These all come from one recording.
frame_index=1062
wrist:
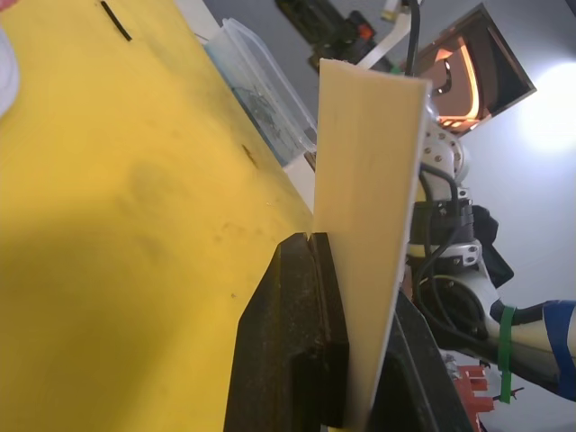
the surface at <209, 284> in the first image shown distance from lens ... 19.4 cm
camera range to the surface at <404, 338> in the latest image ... 6.1 cm
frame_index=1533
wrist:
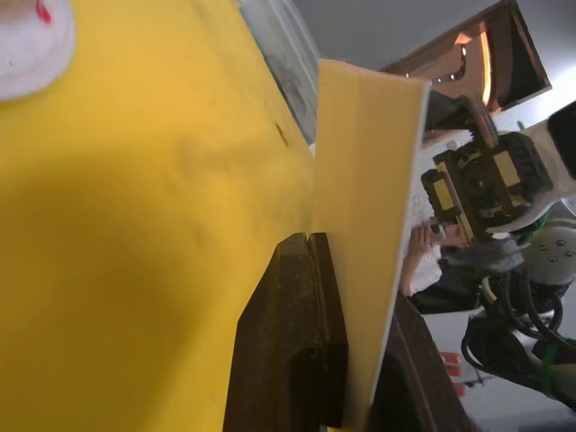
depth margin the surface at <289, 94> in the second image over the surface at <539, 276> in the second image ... 15.1 cm
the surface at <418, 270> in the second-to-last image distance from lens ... 33.9 cm
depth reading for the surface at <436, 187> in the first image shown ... 32.1 cm
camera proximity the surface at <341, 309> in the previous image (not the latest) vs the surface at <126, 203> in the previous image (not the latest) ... the surface at <341, 309> in the previous image (not the latest)
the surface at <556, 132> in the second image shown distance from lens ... 18.3 cm
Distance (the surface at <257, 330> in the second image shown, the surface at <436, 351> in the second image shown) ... 3.1 cm
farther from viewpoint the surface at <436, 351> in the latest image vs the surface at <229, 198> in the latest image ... the surface at <229, 198> in the latest image
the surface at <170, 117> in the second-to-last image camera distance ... 26.5 cm
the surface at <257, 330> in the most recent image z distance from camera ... 6.1 cm
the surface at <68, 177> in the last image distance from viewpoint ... 11.2 cm
